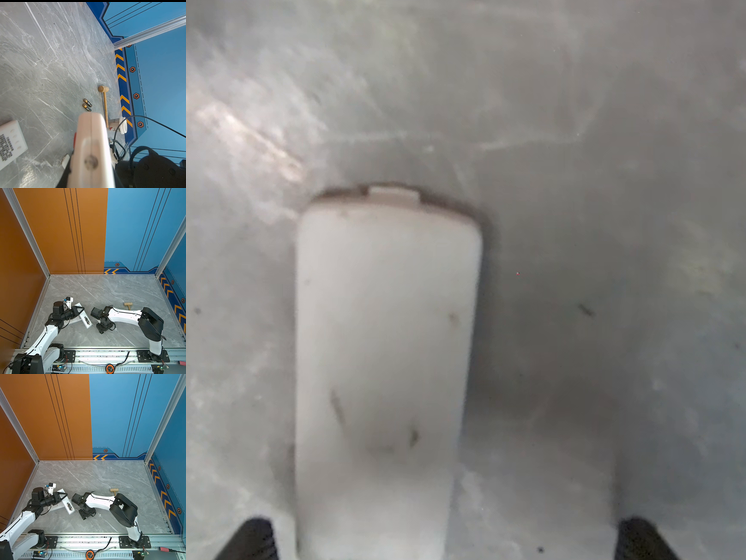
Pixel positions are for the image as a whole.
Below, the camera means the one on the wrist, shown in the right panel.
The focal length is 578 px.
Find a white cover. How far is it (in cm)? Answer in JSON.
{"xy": [387, 380], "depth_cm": 8.3}
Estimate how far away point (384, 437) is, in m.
0.086
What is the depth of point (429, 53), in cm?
7.0
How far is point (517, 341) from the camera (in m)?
0.086
